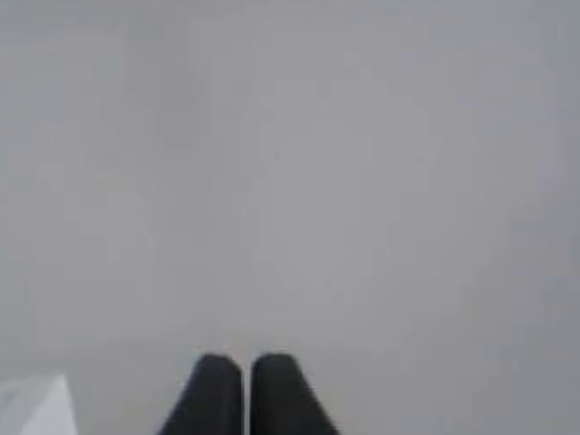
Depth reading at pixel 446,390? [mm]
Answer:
around 667 millimetres
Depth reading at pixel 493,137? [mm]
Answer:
around 647 millimetres
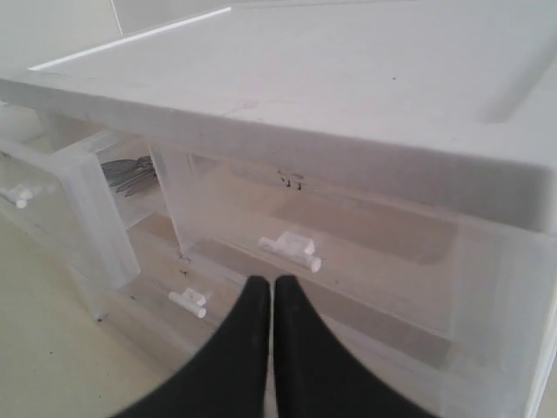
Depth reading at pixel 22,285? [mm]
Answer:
around 456 millimetres
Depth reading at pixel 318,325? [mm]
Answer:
around 89 millimetres
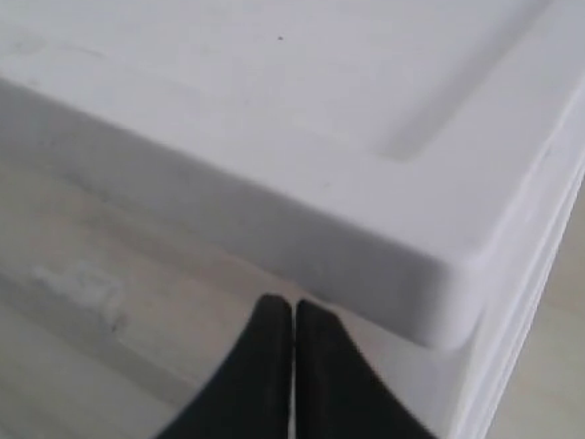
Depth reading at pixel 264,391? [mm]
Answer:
around 85 millimetres
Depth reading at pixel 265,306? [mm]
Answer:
around 110 millimetres
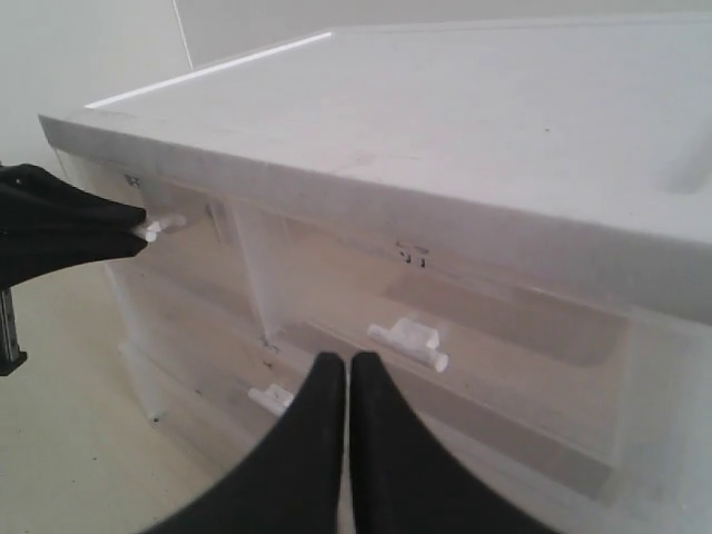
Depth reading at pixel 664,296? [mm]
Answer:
around 115 millimetres
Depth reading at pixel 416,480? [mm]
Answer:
around 71 millimetres
